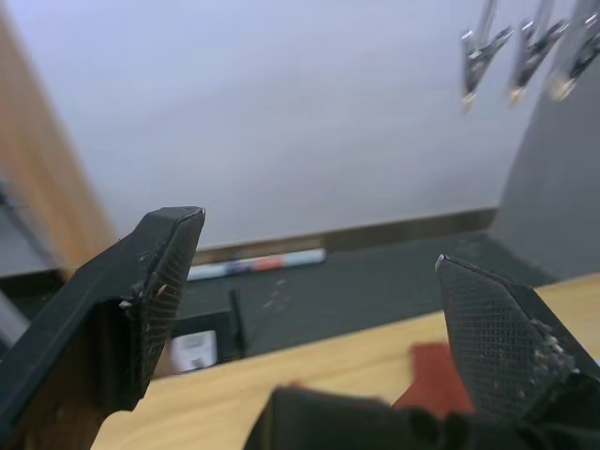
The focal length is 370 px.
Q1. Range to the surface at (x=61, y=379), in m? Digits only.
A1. 0.060

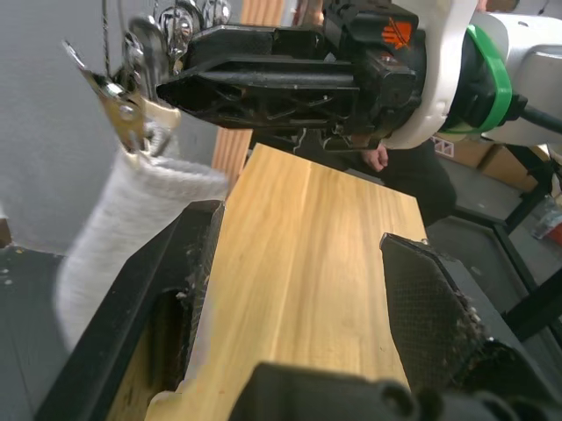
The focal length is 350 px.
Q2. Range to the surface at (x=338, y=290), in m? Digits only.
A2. 0.378

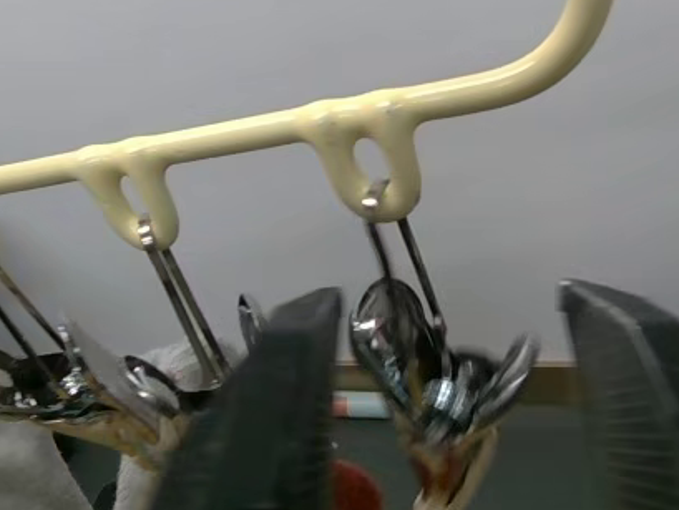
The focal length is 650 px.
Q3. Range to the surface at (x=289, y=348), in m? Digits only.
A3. 0.082

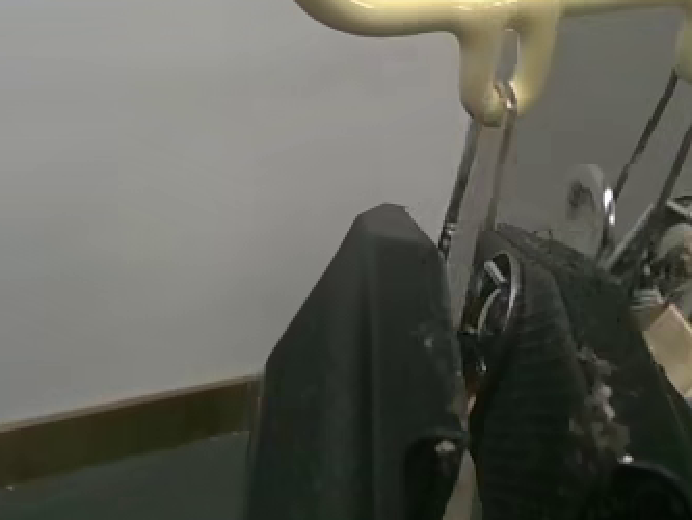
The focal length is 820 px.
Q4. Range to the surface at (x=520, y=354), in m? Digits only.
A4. 0.079

